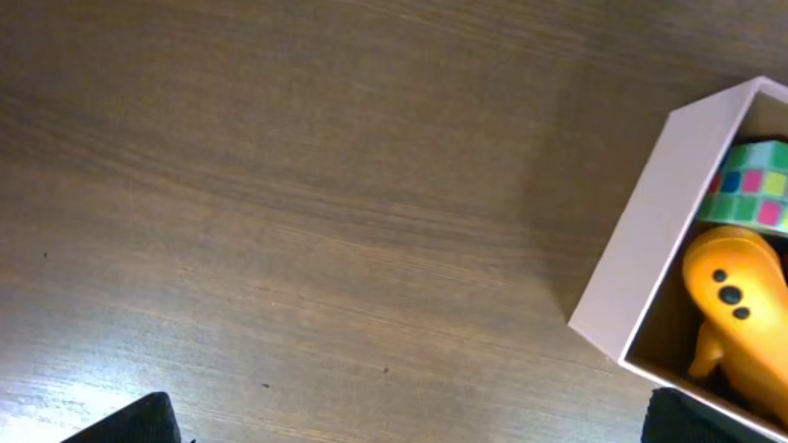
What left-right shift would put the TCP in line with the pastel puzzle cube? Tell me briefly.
From here, 0.236 m to the right.
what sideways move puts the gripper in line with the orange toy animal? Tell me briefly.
0.228 m to the right, more or less.
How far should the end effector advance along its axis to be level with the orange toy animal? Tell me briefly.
That'd be 0.195 m.
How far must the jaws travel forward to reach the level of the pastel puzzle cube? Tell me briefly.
0.240 m in the pointing direction.
